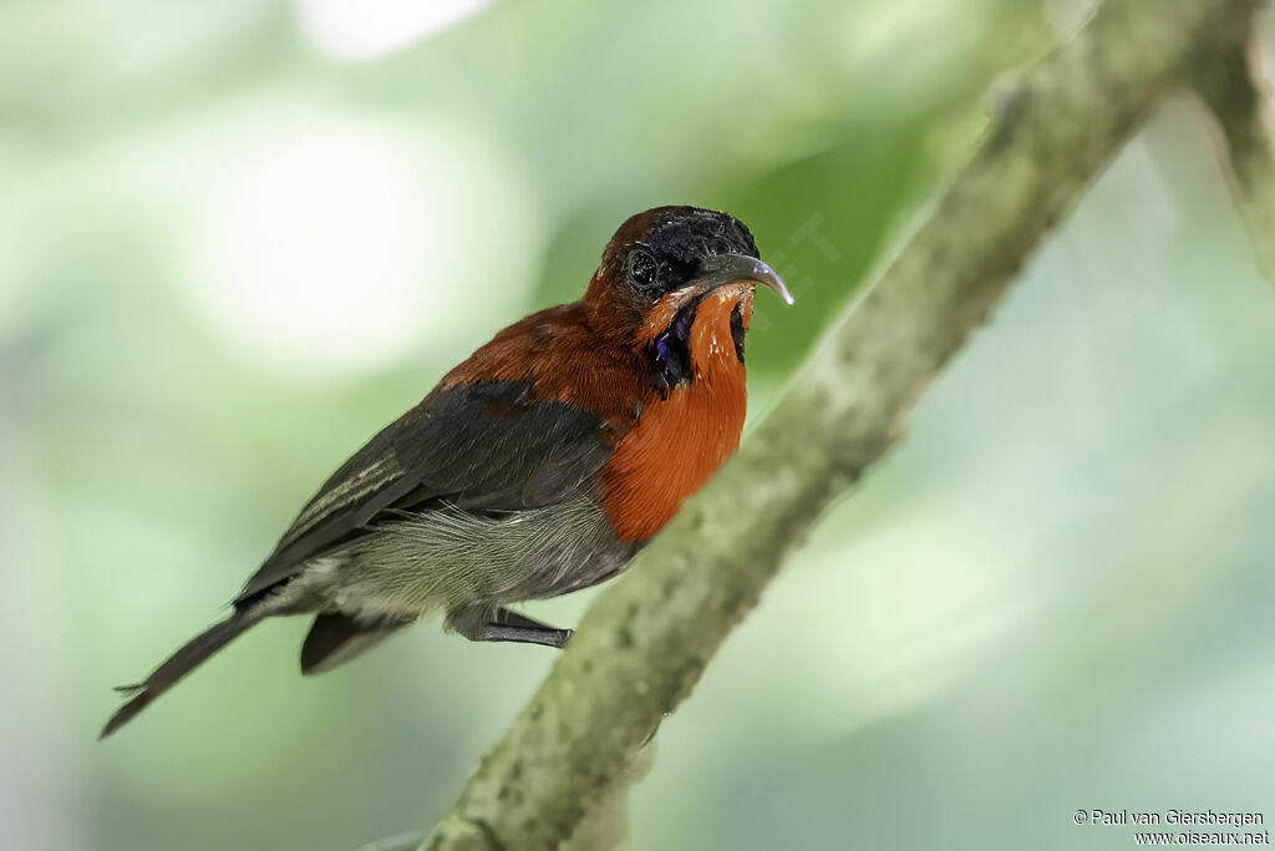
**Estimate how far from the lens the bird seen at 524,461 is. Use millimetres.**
About 209 mm.

